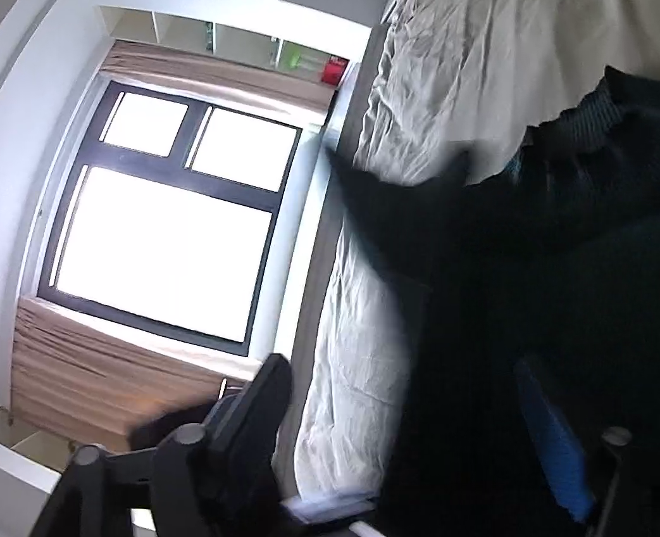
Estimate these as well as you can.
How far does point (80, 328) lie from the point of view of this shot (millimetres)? Around 2041 millimetres
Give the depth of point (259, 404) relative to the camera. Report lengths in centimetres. Around 9.6 centimetres
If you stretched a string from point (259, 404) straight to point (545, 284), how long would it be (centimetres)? Around 16.9 centimetres
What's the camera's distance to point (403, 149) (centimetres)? Around 57.0 centimetres
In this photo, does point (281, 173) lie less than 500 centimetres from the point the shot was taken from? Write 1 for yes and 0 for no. 1
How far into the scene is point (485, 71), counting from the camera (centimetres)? Around 36.2 centimetres
